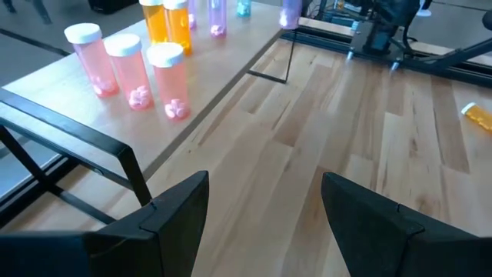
If the orange bottle at (183, 33) and the pale pink bottle at (82, 34) were packed in a box in reverse order from how the photo shows them, which side would the orange bottle at (183, 33) be on, left or right?
=> left
To reach the orange bottle at (183, 33) starting at the pale pink bottle at (82, 34), which would be the wrong way to move in the image, left or right?
=> left
Sliding the pale red bottle at (164, 53) straight sideways out of the frame, which way is the shorter trip, left or right?
=> left
To slide the pale red bottle at (164, 53) to the horizontal centre of the photo, which way should it move, right or left?
=> right
Would the camera flash's light be stronger by the time it reached the pale red bottle at (164, 53) than at the orange bottle at (183, 33)?
=> yes
